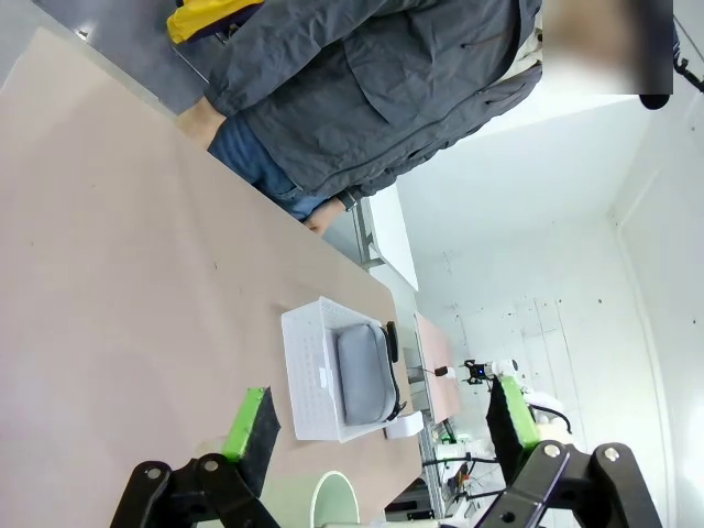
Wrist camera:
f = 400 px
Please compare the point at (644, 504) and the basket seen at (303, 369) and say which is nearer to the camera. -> The point at (644, 504).
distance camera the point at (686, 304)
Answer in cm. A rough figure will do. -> 222 centimetres.
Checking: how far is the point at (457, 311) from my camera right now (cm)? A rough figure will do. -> 377 centimetres.
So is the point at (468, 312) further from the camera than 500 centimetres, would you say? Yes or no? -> No.
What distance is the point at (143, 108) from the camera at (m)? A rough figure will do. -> 0.40 metres.
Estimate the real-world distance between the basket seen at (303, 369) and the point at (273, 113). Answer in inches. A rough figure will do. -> 17 inches.
